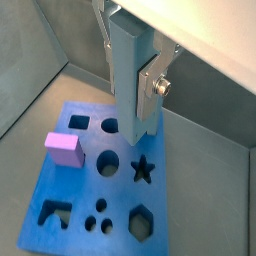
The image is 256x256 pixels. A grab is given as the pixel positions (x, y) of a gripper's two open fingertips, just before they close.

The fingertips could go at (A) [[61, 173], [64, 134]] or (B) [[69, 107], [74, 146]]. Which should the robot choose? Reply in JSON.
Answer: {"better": "A", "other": "finger_hits_object"}

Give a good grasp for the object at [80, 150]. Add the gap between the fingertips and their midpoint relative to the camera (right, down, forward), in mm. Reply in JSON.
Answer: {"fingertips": [[61, 175], [74, 134]], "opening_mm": 64, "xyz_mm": [-102, 34, 280]}

